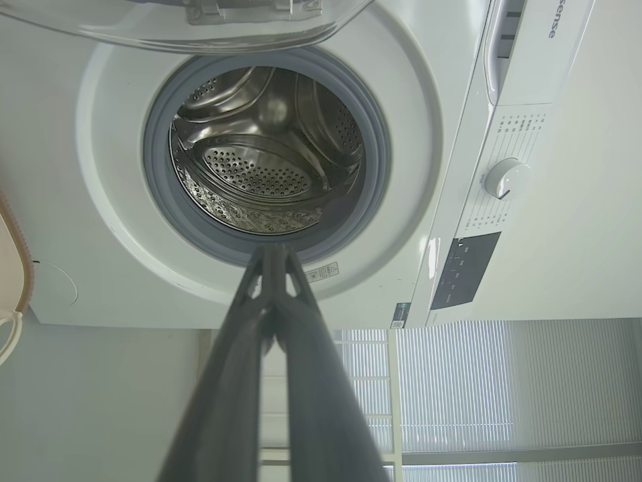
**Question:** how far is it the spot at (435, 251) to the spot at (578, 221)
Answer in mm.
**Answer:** approx. 246 mm

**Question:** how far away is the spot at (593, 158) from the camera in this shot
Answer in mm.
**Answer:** approx. 495 mm

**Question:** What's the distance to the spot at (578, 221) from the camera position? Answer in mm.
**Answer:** approx. 562 mm

